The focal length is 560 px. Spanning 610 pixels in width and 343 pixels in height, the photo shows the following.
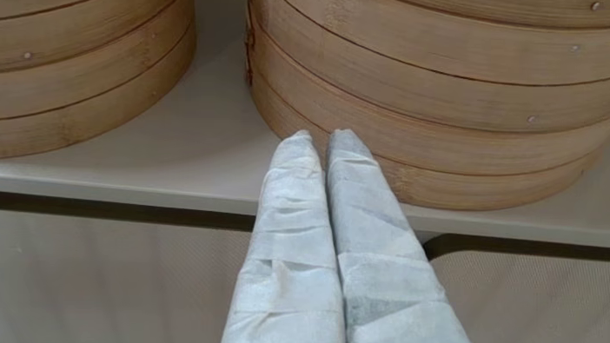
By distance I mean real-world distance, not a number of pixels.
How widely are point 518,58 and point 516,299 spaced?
19.1 centimetres

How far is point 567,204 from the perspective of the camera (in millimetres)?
335

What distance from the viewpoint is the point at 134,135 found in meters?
0.36

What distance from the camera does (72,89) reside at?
1.064 feet

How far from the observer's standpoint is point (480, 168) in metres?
0.30

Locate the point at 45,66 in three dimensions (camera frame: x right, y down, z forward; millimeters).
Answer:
(-145, -59, 304)

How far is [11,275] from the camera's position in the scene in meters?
0.39

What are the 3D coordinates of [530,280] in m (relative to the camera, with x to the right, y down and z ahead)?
(0.141, 0.069, 0.362)

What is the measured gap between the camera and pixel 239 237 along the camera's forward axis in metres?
0.35

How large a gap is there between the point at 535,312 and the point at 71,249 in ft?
1.03

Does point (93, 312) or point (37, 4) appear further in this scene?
point (93, 312)

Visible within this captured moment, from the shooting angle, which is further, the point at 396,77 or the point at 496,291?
the point at 496,291

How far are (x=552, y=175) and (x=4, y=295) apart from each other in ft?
1.26

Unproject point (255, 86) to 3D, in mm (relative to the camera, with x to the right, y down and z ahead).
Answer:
(-33, -56, 370)

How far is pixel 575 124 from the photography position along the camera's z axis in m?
0.29

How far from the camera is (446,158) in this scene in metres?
0.29

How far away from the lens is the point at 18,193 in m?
0.34

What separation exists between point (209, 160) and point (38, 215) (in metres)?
0.11

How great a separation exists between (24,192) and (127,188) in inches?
2.61

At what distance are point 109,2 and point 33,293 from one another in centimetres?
23.2
